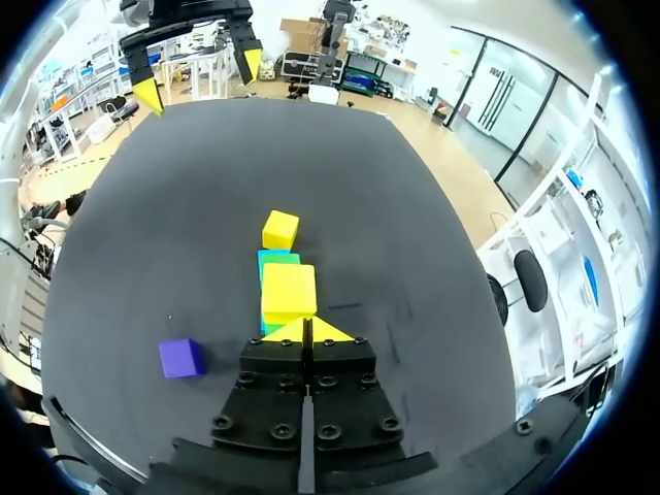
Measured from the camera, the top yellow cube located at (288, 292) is twelve centimetres away.
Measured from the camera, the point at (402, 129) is two hundred thirty-eight centimetres away.
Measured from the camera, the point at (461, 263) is twenty-eight centimetres away.
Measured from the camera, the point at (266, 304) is eleven centimetres away.
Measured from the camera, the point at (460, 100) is two hundred seventy-eight centimetres away.
